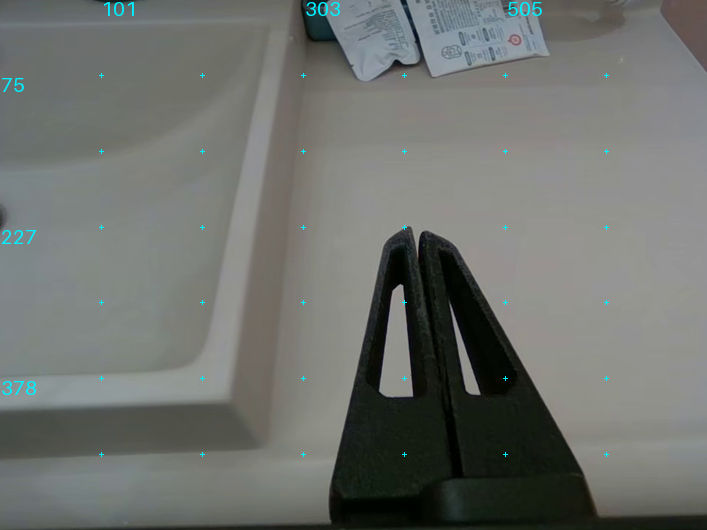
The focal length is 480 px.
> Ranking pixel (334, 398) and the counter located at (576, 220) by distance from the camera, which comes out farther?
the counter located at (576, 220)
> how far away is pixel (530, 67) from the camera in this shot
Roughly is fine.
17 inches
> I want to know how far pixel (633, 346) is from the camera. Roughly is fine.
10 inches
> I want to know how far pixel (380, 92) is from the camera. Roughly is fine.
17 inches
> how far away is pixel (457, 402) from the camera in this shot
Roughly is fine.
3 inches
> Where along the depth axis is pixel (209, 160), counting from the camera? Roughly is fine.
16 inches
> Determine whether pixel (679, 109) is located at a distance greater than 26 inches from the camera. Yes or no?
no
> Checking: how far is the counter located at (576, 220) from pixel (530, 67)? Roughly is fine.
7 inches
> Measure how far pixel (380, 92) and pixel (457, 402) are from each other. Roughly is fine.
15 inches
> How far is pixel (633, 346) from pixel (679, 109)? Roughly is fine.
10 inches
